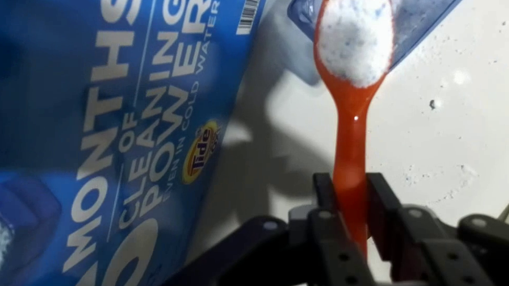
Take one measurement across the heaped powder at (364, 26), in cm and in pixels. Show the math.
Real span ≈ 3.0 cm
Edge pixels: (319, 22), (393, 30)
Apparent span = √((393 - 319)² + (30 - 22)²) = 74 px
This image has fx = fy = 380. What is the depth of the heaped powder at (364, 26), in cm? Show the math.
Depth = focal length · real span / apparent span = 380 · 3.0 / 74 = 15.4 cm
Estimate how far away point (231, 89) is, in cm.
26.6
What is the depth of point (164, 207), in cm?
23.6
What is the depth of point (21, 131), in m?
0.112
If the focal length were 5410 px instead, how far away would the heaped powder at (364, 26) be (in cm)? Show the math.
Depth = focal length · real span / apparent span = 5410 · 3.0 / 74 = 219.3 cm
